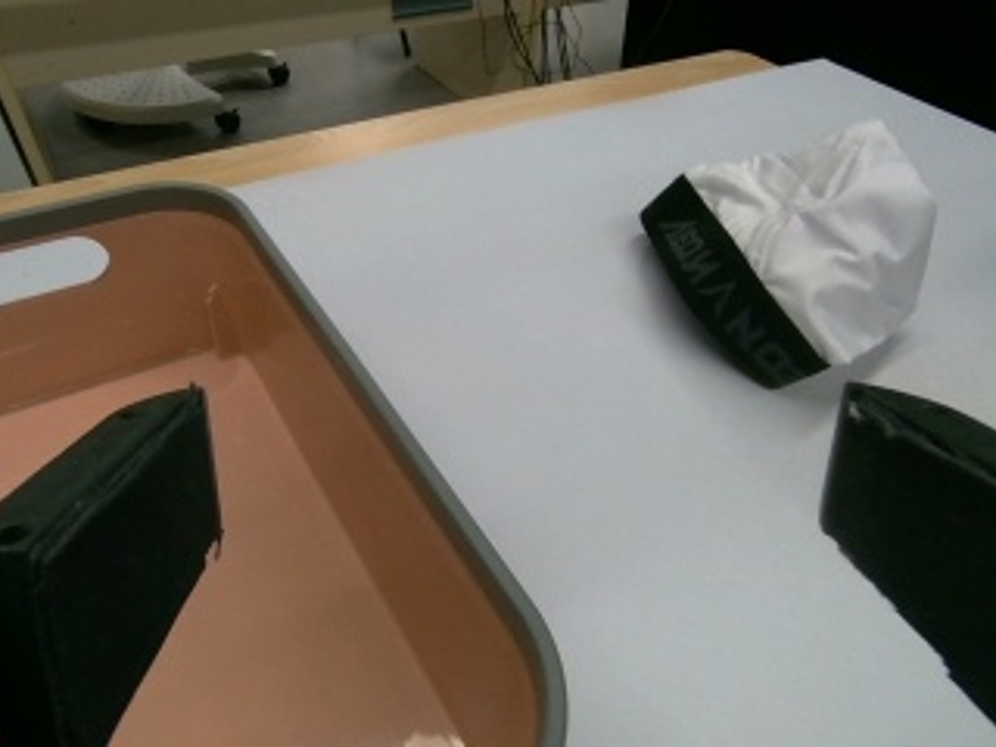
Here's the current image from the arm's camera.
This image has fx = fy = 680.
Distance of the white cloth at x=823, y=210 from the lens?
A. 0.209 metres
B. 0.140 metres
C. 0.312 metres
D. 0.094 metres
C
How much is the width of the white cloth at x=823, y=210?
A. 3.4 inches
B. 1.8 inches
A
